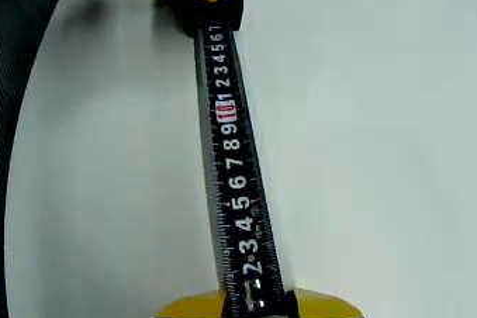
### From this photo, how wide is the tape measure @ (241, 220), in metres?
0.024 m.

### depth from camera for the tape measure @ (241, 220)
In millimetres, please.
127 mm.

